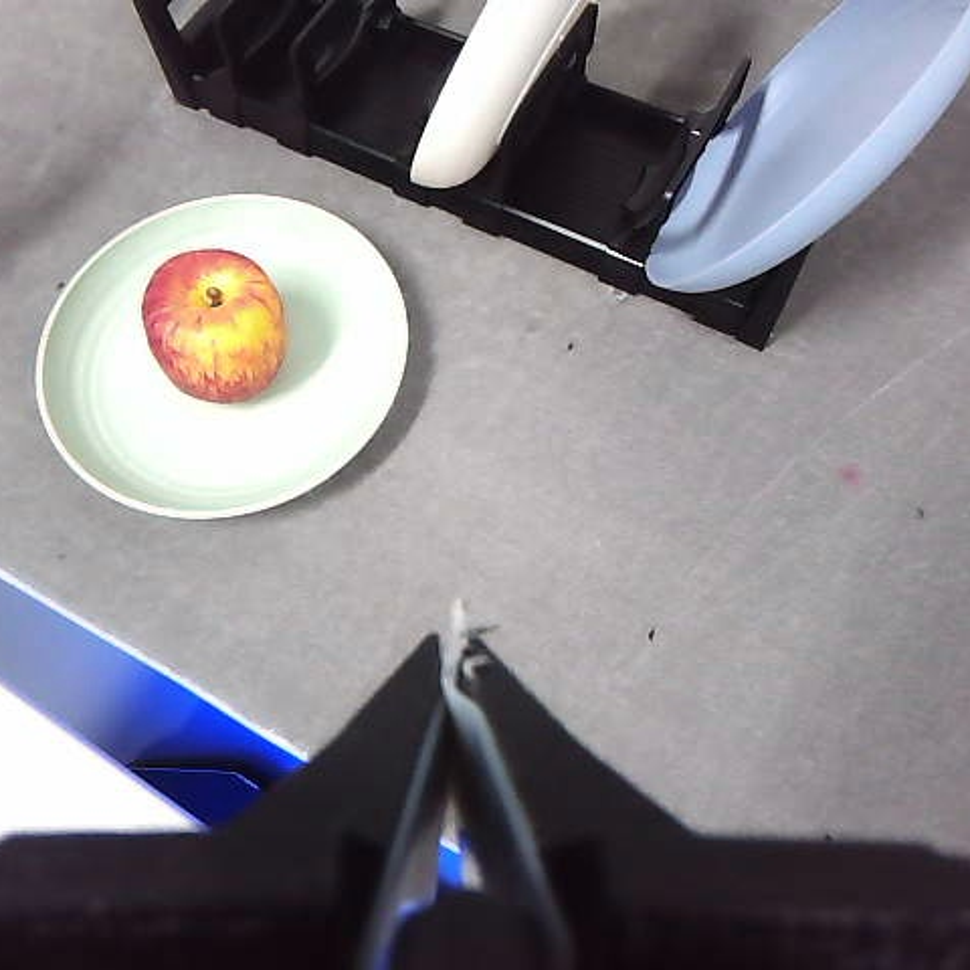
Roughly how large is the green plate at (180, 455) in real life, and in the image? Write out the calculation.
True size ≈ 19.9 cm
Endpoints: (52, 441), (390, 272)
Size in the image = √((390 - 52)² + (441 - 272)²) = 378 px
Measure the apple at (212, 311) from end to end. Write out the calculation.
True size ≈ 7.5 cm
Endpoints: (209, 252), (219, 401)
Size in the image = √((219 - 209)² + (401 - 252)²) = 149 px
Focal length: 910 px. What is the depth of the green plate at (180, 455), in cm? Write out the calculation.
Distance from the camera = focal length · true size / size in the image = 910 · 19.9 / 378 = 47.9 cm
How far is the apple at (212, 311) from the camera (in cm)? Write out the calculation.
Distance from the camera = focal length · true size / size in the image = 910 · 7.5 / 149 = 45.8 cm
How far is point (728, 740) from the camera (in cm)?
41.9
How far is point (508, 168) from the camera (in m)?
0.501
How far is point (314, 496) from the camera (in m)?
0.478
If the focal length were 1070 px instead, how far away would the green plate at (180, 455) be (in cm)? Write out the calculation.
Distance from the camera = focal length · true size / size in the image = 1070 · 19.9 / 378 = 56.3 cm
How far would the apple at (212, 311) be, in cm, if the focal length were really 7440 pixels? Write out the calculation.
Distance from the camera = focal length · true size / size in the image = 7440 · 7.5 / 149 = 374.5 cm
